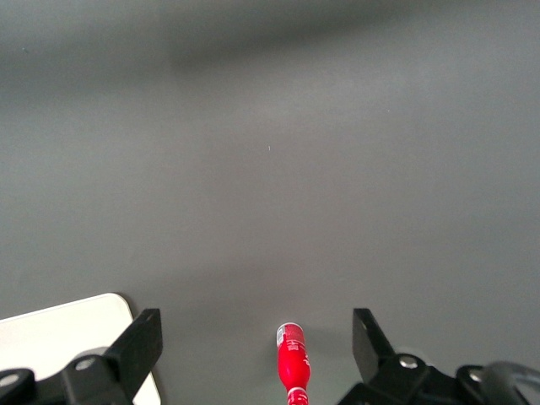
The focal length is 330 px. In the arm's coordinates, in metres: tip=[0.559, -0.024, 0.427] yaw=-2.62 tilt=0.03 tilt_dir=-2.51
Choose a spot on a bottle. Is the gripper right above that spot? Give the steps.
Bottle: pixel (293, 359)
Going straight down, the gripper lands at: (261, 202)
Offset right in the image ≈ 0.046 m
Offset up in the image ≈ -0.245 m
Image right, in the arm's axes = (cos(yaw), sin(yaw)) = (cos(-2.62), sin(-2.62)) = (-0.867, -0.498)
Image up, in the arm's axes = (-sin(yaw), cos(yaw)) = (0.498, -0.867)
Move = offset right × image right + offset up × image up = 0.046 × (-0.867, -0.498) + (-0.245) × (0.498, -0.867) = (-0.162, 0.190) m
Target = tip + move = (0.559, -0.024) + (-0.162, 0.190) = (0.397, 0.166) m
Length of the move = √((-0.162)² + 0.190²) = 0.250 m
Lined up (within 0.02 m)? 0.250 ≥ 0.02, so no
